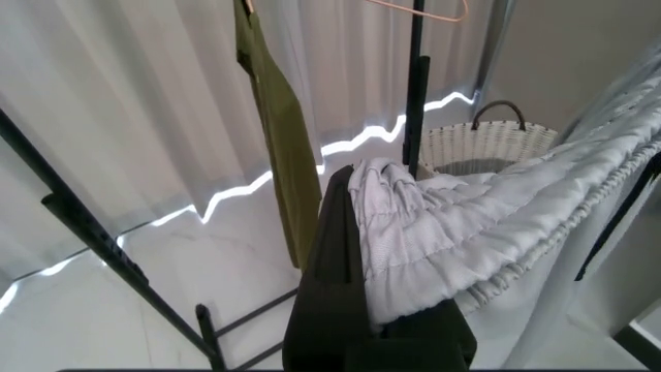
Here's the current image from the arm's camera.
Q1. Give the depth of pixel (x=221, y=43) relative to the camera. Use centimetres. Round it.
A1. 113 centimetres, roughly.

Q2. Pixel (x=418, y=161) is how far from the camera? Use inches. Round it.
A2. It's roughly 36 inches from the lens.

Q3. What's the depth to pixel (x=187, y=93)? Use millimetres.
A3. Roughly 1187 millimetres.

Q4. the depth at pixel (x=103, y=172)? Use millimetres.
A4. I'd say 1202 millimetres.

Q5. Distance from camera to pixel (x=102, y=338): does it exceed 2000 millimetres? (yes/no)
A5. No.

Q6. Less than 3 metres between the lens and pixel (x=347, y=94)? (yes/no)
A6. Yes.

